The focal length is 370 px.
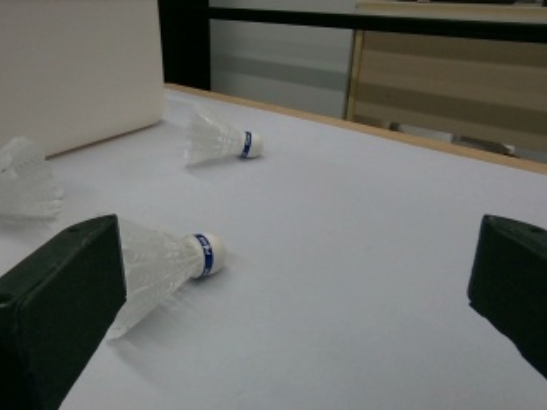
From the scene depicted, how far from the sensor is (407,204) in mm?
317

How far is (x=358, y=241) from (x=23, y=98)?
1.056ft

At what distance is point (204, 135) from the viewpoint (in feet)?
1.18

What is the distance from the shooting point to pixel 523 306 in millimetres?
77

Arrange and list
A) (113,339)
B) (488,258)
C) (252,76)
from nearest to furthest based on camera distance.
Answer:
(488,258) → (113,339) → (252,76)

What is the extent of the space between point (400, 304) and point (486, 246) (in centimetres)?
13.9

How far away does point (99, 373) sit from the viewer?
0.17 meters

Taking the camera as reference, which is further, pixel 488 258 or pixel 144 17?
pixel 144 17

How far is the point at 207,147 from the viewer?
36.6cm

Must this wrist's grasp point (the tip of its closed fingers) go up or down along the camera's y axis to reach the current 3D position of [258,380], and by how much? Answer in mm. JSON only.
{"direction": "down", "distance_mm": 74}

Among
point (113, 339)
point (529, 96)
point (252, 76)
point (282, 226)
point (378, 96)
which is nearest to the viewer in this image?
point (113, 339)

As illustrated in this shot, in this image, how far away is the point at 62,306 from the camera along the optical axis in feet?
0.22

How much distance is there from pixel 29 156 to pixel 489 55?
1389 mm

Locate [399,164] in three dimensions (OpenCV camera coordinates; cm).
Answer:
(13.0, -4.2, 38.7)

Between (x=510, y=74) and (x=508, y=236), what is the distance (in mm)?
1414

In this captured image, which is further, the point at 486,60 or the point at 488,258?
the point at 486,60

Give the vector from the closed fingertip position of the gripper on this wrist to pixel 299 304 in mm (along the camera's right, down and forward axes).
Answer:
(9, 50, 99)

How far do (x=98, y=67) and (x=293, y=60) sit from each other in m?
1.35

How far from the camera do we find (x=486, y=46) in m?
1.22

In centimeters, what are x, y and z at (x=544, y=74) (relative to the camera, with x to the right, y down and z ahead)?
(84.1, -40.7, 116.9)

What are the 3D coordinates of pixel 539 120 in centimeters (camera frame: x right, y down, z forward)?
(86.7, -27.7, 122.9)

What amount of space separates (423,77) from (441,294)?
1.34m

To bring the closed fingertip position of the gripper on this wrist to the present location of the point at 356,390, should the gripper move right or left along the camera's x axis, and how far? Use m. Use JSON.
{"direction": "right", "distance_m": 0.032}

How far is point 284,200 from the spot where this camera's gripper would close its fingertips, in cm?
20.3

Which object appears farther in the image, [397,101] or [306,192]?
[397,101]

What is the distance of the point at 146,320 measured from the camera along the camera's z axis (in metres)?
0.20

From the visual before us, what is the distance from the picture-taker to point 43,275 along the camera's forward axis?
6.3cm
